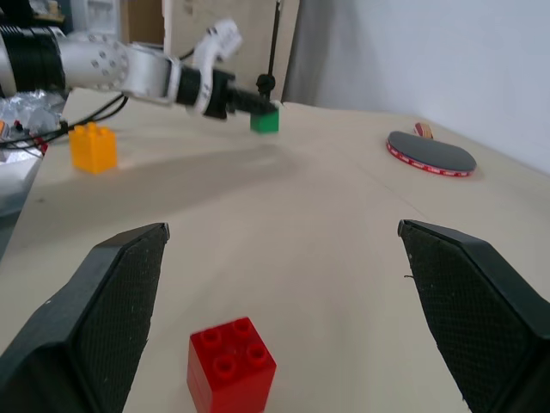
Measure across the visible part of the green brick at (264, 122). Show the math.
Real span ≈ 4.5 cm
Endpoints: (250, 124), (279, 121)
Span in pixels = √((279 − 250)² + (124 − 121)²) = 29 px
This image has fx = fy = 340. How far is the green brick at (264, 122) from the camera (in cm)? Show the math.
Depth = focal length × real span / span in pixels = 340 × 4.5 / 29 = 52.8 cm
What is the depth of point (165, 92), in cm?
36.6
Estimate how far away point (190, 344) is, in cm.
15.6
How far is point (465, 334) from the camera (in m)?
0.071
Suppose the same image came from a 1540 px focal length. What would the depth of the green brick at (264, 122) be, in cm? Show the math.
Depth = focal length × real span / span in pixels = 1540 × 4.5 / 29 = 239.0 cm
